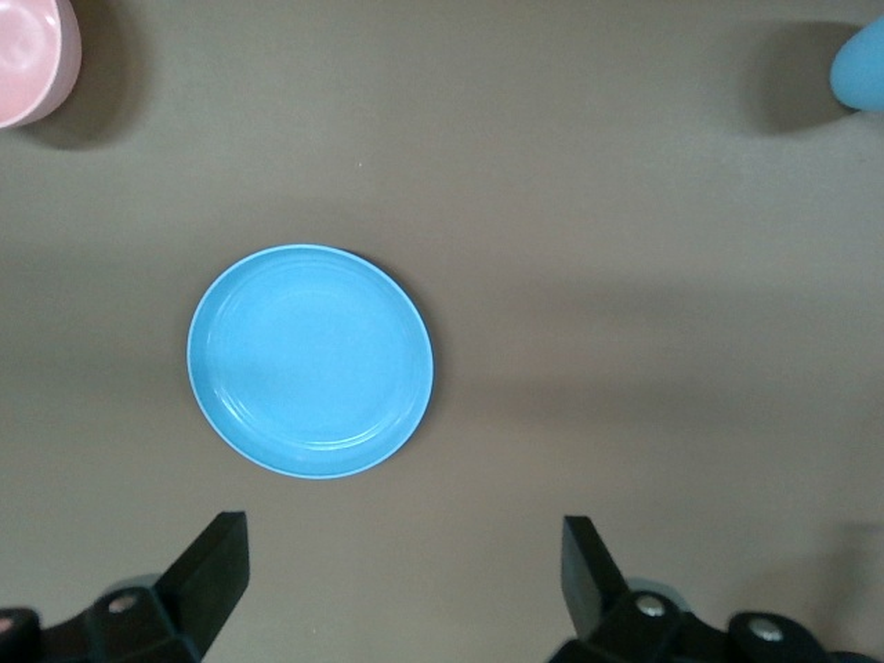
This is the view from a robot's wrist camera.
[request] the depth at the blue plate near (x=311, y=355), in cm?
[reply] About 45.1 cm.
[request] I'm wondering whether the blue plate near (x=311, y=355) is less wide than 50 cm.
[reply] Yes.
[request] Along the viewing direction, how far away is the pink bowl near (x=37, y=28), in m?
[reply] About 0.381 m.
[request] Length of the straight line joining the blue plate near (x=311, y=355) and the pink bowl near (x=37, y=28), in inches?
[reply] About 12.0 in.
